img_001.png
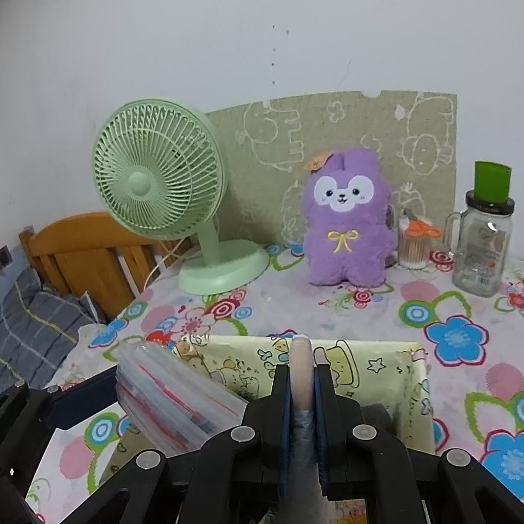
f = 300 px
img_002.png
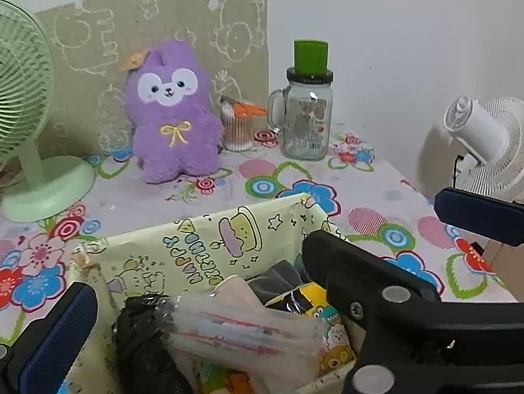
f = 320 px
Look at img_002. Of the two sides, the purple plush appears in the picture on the left.
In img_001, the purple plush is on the right.
